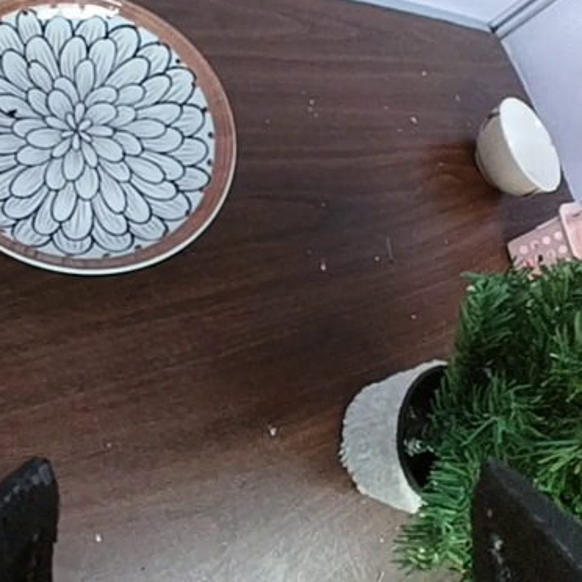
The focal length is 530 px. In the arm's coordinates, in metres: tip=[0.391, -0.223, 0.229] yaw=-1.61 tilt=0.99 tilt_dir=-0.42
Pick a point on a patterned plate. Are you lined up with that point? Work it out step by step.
Patterned plate: at (75, 124)
Spot straight below the gripper: (75, 465)
Error right in the image ≈ -0.032 m
Error up in the image ≈ 0.210 m
Image right, in the arm's axes = (cos(yaw), sin(yaw)) = (cos(-1.61), sin(-1.61)) = (-0.039, -0.999)
Image up, in the arm's axes = (-sin(yaw), cos(yaw)) = (0.999, -0.039)
Move = error right × image right + error up × image up = -0.032 × (-0.039, -0.999) + 0.210 × (0.999, -0.039) = (0.211, 0.024) m
Target = tip + move = (0.391, -0.223) + (0.211, 0.024) = (0.602, -0.199) m
Length of the move = √(0.211² + 0.024²) = 0.212 m
Lined up (within 0.02 m)? 0.212 ≥ 0.02, so no
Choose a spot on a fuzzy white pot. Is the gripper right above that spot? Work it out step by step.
Fuzzy white pot: at (370, 445)
Spot straight below the gripper: (75, 465)
Error right in the image ≈ 0.182 m
Error up in the image ≈ 0.018 m
Image right, in the arm's axes = (cos(yaw), sin(yaw)) = (cos(-1.61), sin(-1.61)) = (-0.039, -0.999)
Image up, in the arm's axes = (-sin(yaw), cos(yaw)) = (0.999, -0.039)
Move = error right × image right + error up × image up = 0.182 × (-0.039, -0.999) + 0.018 × (0.999, -0.039) = (0.011, -0.183) m
Target = tip + move = (0.391, -0.223) + (0.011, -0.183) = (0.402, -0.406) m
Length of the move = √(0.011² + (-0.183)²) = 0.183 m
Lined up (within 0.02 m)? 0.183 ≥ 0.02, so no
